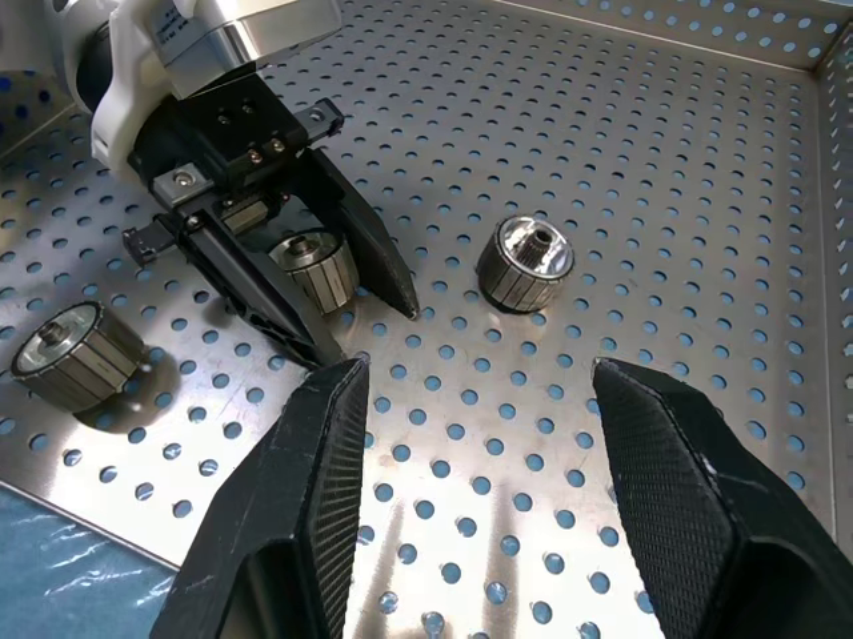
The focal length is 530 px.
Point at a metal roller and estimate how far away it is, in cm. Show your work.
Pixel: (525, 262)
Endpoints: (498, 306), (548, 223)
Size in the image = sqrt((548 - 498)**2 + (306 - 223)**2) = 97 px
True size ~ 4.2 cm
Distance = focal length * true size / size in the image = 530 * 4.2 / 97 = 22.9 cm
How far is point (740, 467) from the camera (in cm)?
6.5
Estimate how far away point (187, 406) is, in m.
0.20
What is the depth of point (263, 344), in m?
0.21
